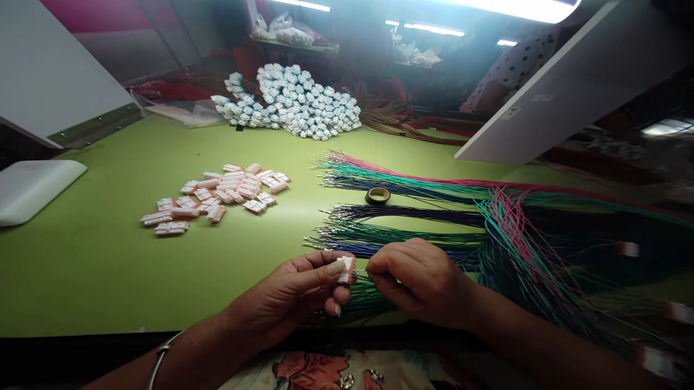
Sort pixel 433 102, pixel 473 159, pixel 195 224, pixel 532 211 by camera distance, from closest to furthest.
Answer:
pixel 195 224
pixel 532 211
pixel 473 159
pixel 433 102

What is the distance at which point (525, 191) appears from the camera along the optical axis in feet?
1.310

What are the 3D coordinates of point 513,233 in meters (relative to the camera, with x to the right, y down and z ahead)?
(0.282, 0.083, 0.297)

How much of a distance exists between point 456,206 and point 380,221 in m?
0.176

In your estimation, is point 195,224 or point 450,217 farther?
point 450,217

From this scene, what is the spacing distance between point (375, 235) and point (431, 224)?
0.113 metres

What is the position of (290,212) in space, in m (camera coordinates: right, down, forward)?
(-0.109, 0.035, 0.296)

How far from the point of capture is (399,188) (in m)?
0.371

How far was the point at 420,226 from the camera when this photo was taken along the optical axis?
307mm

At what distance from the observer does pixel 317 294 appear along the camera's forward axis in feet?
0.615

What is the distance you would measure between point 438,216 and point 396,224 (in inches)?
3.69

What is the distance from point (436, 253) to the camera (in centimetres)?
16.7

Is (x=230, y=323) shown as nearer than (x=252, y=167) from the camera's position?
Yes

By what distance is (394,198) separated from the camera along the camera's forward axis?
1.140 ft

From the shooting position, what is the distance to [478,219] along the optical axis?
13.15 inches

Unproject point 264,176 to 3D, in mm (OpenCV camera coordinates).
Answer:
(-174, -56, 332)

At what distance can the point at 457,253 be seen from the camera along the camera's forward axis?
0.275 meters

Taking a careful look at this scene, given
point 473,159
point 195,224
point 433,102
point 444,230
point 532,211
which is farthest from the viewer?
point 433,102

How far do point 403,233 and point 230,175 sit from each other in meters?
0.347

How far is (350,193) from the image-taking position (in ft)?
1.142

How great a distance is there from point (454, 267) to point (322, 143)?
447mm

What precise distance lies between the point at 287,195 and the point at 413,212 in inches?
9.65

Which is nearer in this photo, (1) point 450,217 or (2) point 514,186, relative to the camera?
(1) point 450,217
